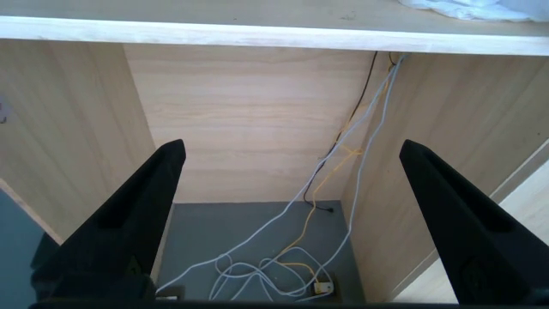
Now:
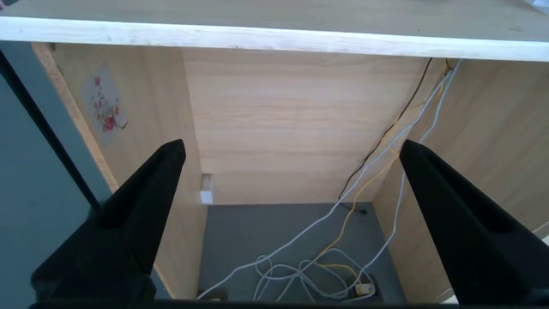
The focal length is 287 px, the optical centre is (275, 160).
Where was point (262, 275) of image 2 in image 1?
[221, 273]
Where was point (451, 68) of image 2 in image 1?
[394, 63]
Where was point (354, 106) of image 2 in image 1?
[305, 103]
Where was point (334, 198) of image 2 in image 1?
[299, 197]
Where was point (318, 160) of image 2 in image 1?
[278, 157]
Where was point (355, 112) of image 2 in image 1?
[307, 109]
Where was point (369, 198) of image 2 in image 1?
[336, 197]
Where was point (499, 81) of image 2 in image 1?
[432, 75]
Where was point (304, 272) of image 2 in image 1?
[263, 270]
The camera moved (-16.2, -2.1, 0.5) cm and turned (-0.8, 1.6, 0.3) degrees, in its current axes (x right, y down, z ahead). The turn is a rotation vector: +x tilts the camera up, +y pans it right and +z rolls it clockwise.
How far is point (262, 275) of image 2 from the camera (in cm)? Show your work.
Match in image 1: (221, 273)
Lens distortion: small
With the camera's turn undone = (221, 273) rotated by (0.8, -1.6, -0.3) degrees = (214, 269)
Parallax in x = 214 - 262 = -48 px
Pixels from centre = 214 - 275 = -61 px
Depth = (focal length * move right - pixels from centre * move ahead) / parallax = (287 * (-16.2) - (-61) * 0.5) / (-48) = (-4649.4 - (-30.5)) / (-48) = -4618.9 / (-48) = 96.2 cm
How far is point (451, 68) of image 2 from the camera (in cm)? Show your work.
Match in image 1: (394, 63)
Lens distortion: small
With the camera's turn undone = (394, 63) rotated by (0.8, -1.6, -0.3) degrees = (385, 59)
Parallax in x = 385 - 451 = -66 px
Pixels from centre = 385 - 275 = 110 px
Depth = (focal length * move right - pixels from centre * move ahead) / parallax = (287 * (-16.2) - 110 * 0.5) / (-66) = (-4649.4 - 55) / (-66) = -4704.4 / (-66) = 71.3 cm
